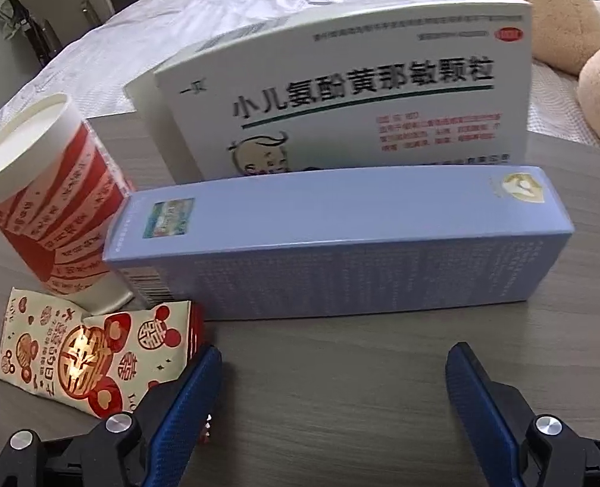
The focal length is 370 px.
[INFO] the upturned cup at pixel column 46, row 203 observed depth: 106 mm.
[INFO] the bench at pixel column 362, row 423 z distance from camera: 107 mm.
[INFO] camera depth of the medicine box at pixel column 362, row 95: 109 mm.
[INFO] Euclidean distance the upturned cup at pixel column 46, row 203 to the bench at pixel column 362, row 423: 132 mm.
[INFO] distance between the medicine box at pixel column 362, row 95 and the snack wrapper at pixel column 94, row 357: 130 mm.
